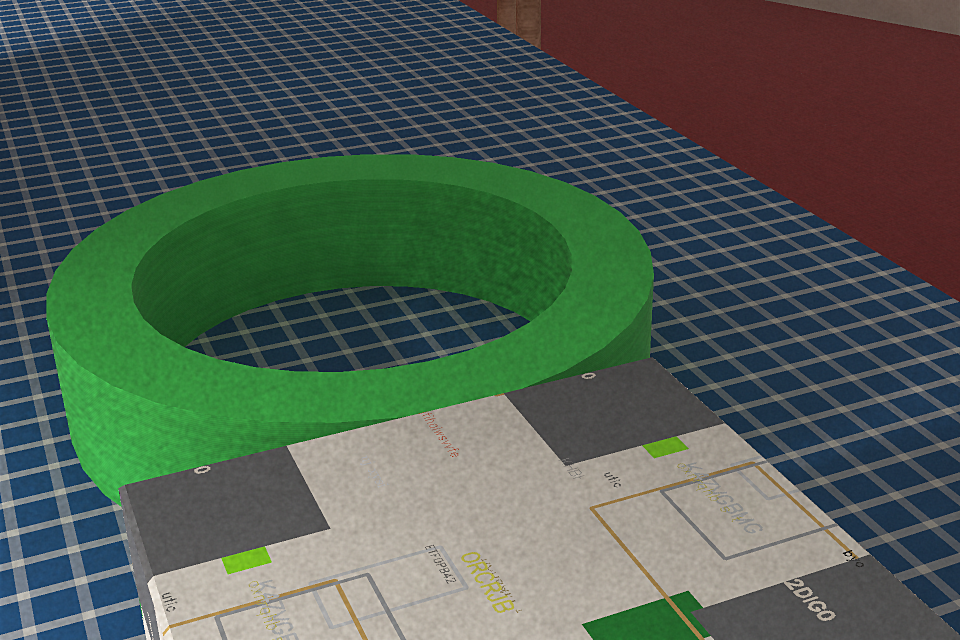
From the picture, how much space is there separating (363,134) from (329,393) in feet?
0.58

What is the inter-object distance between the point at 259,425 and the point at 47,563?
0.135 feet

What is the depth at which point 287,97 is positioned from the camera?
38.0 centimetres

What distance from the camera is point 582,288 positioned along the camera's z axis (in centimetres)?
21.4

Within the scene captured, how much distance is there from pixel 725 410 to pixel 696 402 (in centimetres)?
5.1

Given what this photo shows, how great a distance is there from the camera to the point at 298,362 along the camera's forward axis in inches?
9.55

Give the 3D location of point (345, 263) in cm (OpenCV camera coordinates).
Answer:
(-2.8, -1.2, 26.7)

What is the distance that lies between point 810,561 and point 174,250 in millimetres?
139

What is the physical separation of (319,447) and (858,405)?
0.10m

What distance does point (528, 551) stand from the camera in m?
0.15

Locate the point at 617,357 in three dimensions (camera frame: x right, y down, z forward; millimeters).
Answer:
(22, 6, 202)

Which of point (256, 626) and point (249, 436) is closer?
point (256, 626)

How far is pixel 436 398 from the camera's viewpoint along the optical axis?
184 millimetres

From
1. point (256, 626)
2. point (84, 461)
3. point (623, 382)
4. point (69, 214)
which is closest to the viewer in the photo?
point (256, 626)

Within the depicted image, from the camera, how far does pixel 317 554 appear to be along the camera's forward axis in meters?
0.15

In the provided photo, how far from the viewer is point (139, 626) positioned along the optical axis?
0.18 m

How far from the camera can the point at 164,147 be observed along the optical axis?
345 millimetres

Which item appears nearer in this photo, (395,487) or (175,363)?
(395,487)

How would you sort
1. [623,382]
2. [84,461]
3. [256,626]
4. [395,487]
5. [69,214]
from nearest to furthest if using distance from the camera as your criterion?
1. [256,626]
2. [395,487]
3. [623,382]
4. [84,461]
5. [69,214]

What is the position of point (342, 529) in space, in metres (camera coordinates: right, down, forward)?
(-0.016, 0.025, 0.152)

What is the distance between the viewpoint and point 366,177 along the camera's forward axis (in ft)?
0.85
